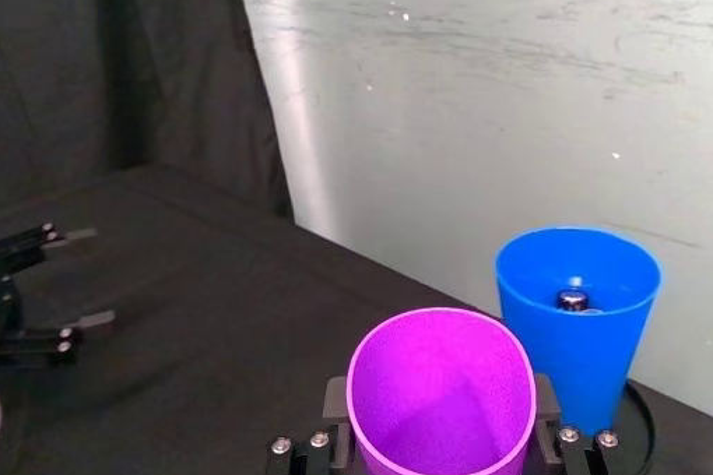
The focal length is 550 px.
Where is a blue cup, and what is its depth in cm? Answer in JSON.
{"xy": [585, 349], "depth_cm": 19.9}
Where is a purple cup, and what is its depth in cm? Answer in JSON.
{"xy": [442, 390], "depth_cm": 17.2}
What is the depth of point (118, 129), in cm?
80.9
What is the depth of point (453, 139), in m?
0.810
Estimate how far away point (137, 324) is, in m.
0.487
